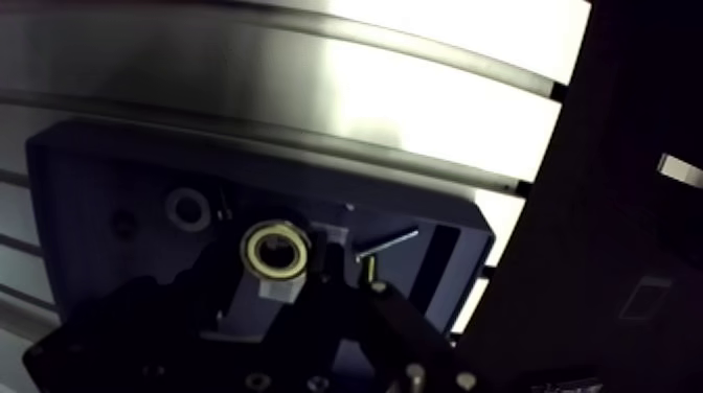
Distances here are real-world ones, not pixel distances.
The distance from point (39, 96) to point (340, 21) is 16 cm.
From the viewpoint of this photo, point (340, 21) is 15 cm away.
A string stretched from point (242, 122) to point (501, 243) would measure 14 cm.
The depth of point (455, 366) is 9 cm.
